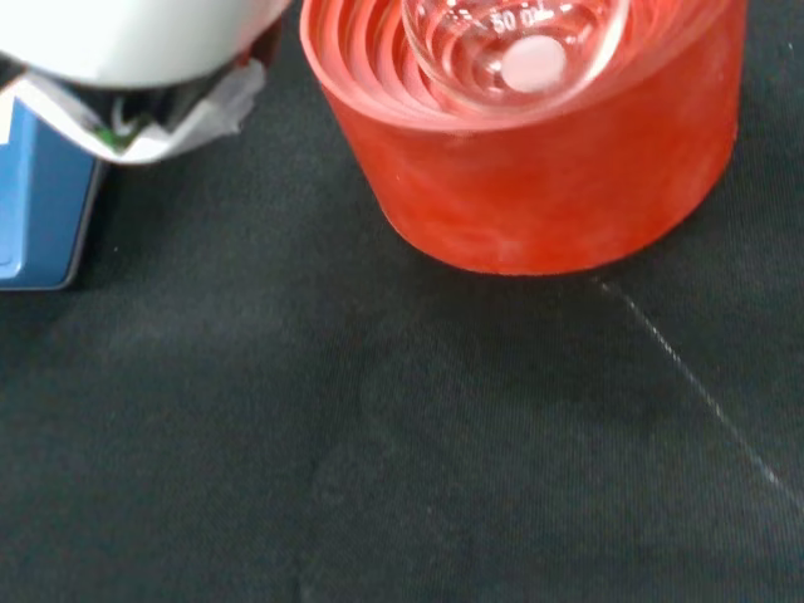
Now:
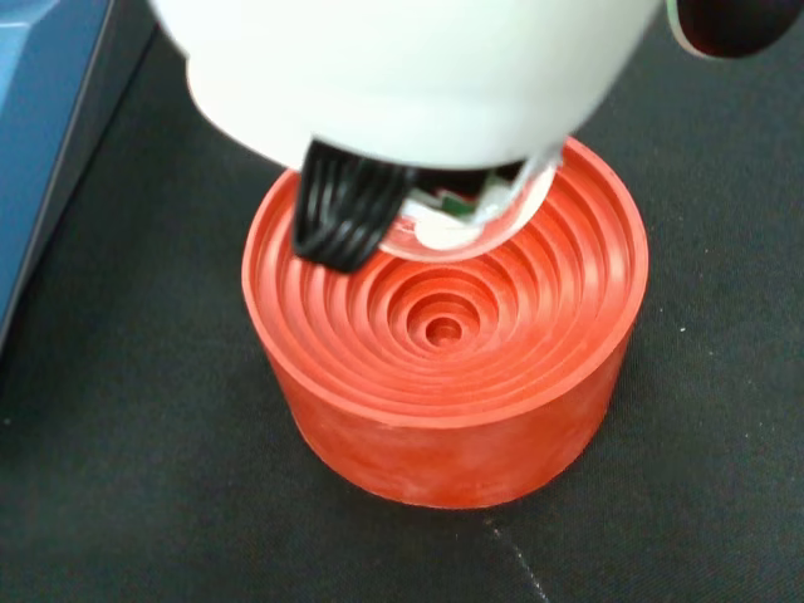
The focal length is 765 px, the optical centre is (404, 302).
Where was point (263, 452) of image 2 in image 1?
[353, 243]
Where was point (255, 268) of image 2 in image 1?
[316, 25]
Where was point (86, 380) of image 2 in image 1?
[184, 203]
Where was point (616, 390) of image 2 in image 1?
[740, 131]
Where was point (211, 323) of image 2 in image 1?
[298, 137]
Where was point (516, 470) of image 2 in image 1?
[618, 203]
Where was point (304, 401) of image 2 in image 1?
[371, 144]
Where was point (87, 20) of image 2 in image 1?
out of view
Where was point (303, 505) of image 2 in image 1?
[396, 285]
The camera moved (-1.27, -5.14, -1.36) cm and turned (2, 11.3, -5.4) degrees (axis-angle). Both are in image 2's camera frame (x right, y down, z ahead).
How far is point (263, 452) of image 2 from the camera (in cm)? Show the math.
Match in image 1: (353, 243)
Lens distortion: small
Corrected for the turn = (353, 243) rotated by (-2, -11.3, 5.4) degrees = (203, 256)
Disparity in y = 256 − 452 = -196 px
Pixels from centre = 256 − 302 = -46 px
Depth = (focal length × move down − pixels from centre × move ahead) / disparity = (765 × (-5.14) − (-46) × (-1.36)) / (-196) = (-3932.1 − 62.56) / (-196) = -3994.66 / (-196) = 20.4 cm
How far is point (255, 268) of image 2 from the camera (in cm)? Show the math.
Match in image 1: (316, 25)
Lens distortion: small
Corrected for the turn = (316, 25) rotated by (-2, -11.3, 5.4) degrees = (186, 30)
Disparity in y = 30 − 268 = -238 px
Pixels from centre = 30 − 302 = -272 px
Depth = (focal length × move down − pixels from centre × move ahead) / disparity = (765 × (-5.14) − (-272) × (-1.36)) / (-238) = (-3932.1 − 369.92) / (-238) = -4302.02 / (-238) = 18.1 cm
